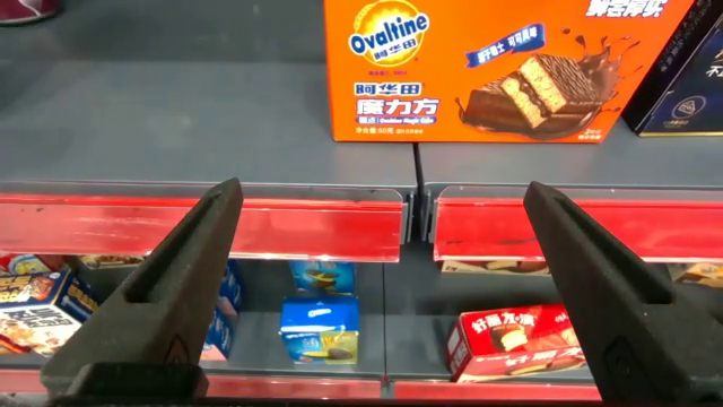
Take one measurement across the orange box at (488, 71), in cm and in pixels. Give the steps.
Actual span: about 17.1 cm
Edge pixels: (327, 71), (647, 71)
Apparent span = 647 - 327 = 320 px
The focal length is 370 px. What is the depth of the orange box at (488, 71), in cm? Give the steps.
Depth = focal length * actual span / apparent span = 370 * 17.1 / 320 = 19.8 cm
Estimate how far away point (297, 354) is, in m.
0.51
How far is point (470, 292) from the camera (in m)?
0.61
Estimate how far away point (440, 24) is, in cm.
17.9
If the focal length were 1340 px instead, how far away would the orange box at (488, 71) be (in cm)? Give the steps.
Depth = focal length * actual span / apparent span = 1340 * 17.1 / 320 = 71.6 cm
